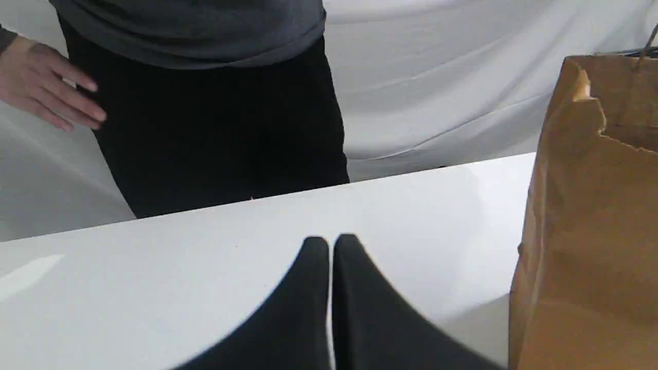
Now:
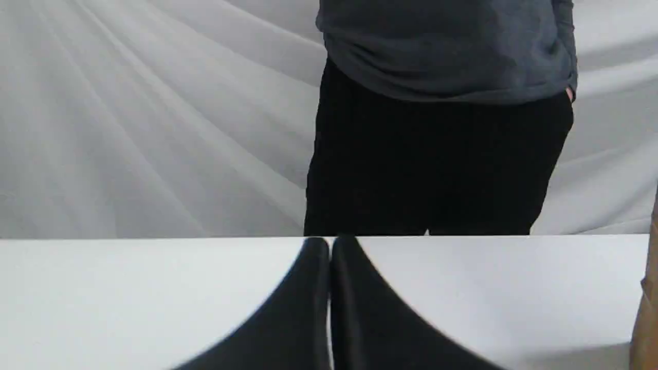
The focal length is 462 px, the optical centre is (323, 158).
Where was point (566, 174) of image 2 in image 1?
[453, 71]
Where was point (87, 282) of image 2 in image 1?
out of view
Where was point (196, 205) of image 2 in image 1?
[73, 154]
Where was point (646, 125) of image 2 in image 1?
[525, 15]
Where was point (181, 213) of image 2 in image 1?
[57, 164]
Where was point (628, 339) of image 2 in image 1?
[505, 290]
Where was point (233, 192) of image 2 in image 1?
hidden
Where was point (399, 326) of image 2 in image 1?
on the gripper
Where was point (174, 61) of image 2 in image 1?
out of view
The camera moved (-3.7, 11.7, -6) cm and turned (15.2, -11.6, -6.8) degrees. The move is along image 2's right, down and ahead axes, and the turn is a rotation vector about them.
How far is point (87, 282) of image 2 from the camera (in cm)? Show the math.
In image 1: out of view, so can't triangulate
Depth by eye ≈ 60.0 cm
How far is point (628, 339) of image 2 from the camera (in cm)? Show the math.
In image 1: (505, 290)
Lens distortion: small
With the camera's turn undone = (505, 290) rotated by (-15.2, 11.6, 6.8) degrees = (630, 498)
Shift in y = 498 − 339 = 159 px
Pixels from centre = 498 − 158 = 340 px
Depth = (focal length × move down − pixels from centre × move ahead) ÷ shift = (462 × 11.7 − 340 × (-6)) ÷ 159 = (5405.4 − (-2040)) ÷ 159 = 7445.4 ÷ 159 = 46.8 cm
